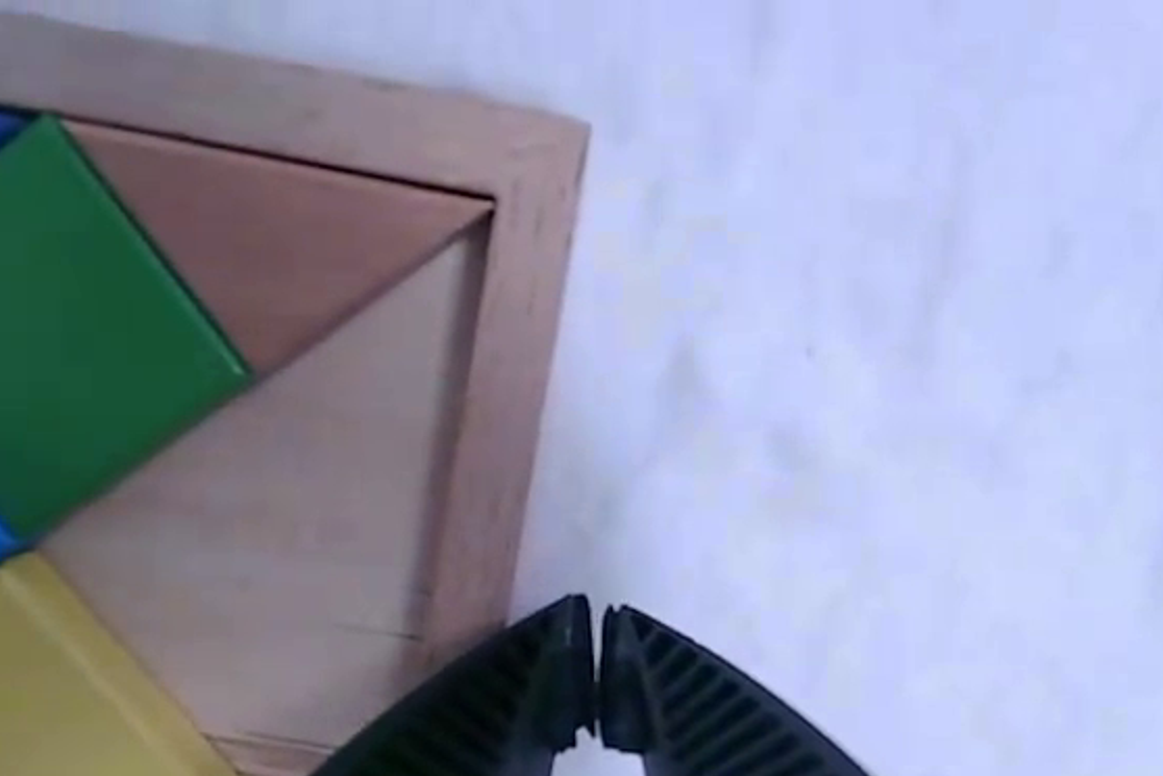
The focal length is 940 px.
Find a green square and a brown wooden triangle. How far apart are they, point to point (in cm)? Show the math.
Green square: at (92, 357), depth ≈ 11.4 cm
Brown wooden triangle: at (282, 247), depth ≈ 11.5 cm
Gap across the image ≈ 2.6 cm
Depth gap = 11.5 − 11.4 = 0.1 cm
Distance = √(gap across the image² + depth gap²) = √(2.6² + 0.1²) = 2.6 cm
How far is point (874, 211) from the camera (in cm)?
12.4
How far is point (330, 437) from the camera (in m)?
0.124
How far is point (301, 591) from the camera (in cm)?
12.8
